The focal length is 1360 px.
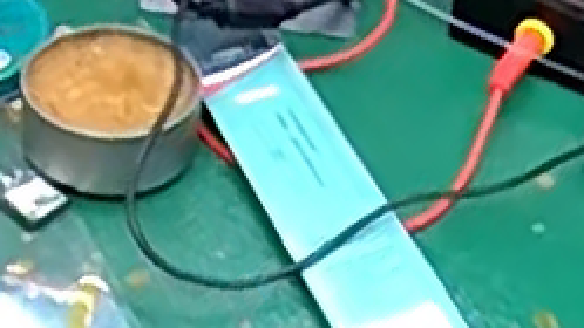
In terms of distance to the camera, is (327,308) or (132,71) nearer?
(327,308)

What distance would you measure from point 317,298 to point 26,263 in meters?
0.098

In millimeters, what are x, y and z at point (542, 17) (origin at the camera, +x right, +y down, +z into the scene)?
(96, -56, 526)

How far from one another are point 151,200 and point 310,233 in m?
0.059

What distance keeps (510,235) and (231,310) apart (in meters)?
0.103

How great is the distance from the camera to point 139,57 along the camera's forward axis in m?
0.497

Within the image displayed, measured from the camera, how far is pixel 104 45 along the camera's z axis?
499mm

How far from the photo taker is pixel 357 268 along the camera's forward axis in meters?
0.452

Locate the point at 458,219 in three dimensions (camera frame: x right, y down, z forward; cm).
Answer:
(5.8, 1.9, 48.4)

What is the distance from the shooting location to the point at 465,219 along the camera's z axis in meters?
0.484

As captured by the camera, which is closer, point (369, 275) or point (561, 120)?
point (369, 275)

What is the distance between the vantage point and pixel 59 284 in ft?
1.482

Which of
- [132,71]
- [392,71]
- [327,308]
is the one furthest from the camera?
[392,71]

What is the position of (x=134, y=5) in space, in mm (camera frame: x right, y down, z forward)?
(-65, -65, 557)

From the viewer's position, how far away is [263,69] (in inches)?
20.33

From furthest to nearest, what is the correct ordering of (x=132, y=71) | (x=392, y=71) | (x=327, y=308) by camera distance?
(x=392, y=71)
(x=132, y=71)
(x=327, y=308)

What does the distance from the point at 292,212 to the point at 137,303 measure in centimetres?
6.2

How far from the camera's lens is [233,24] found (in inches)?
19.76

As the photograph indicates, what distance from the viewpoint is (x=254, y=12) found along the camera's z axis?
50.3 cm

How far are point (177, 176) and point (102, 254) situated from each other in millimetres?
44

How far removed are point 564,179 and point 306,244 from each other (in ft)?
0.341

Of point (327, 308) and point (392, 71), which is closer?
point (327, 308)

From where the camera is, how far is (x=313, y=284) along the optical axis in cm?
44.9
